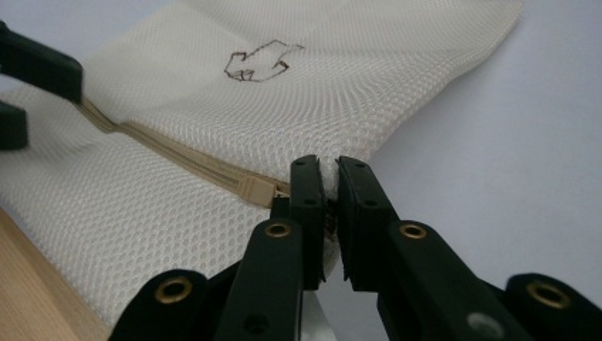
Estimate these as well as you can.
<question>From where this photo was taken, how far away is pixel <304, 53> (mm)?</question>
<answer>Approx. 269 mm</answer>
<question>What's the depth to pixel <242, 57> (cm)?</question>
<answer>Approx. 27.9 cm</answer>
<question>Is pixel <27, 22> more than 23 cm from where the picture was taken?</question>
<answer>Yes</answer>
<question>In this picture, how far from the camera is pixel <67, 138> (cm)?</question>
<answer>Approx. 21.0 cm</answer>
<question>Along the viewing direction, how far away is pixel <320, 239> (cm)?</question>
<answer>Approx. 8.0 cm</answer>
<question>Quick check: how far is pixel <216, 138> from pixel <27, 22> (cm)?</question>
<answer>Approx. 36.5 cm</answer>
